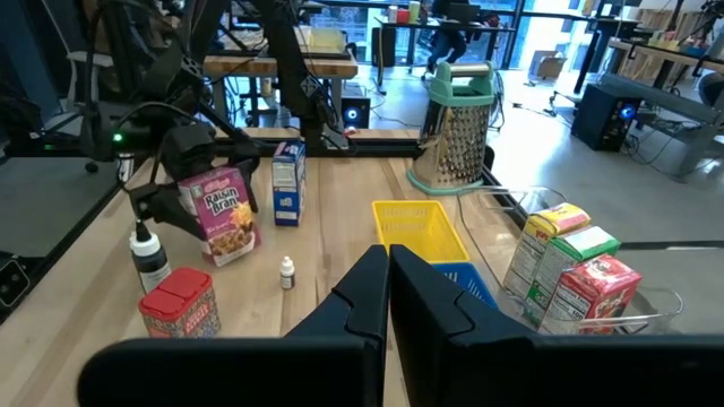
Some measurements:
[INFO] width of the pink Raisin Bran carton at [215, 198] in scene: 7.0 cm
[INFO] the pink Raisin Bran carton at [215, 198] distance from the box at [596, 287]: 44.5 cm
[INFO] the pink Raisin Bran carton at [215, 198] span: 12.7 cm
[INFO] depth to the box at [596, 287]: 34.3 cm
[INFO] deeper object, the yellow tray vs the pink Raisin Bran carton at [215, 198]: the yellow tray
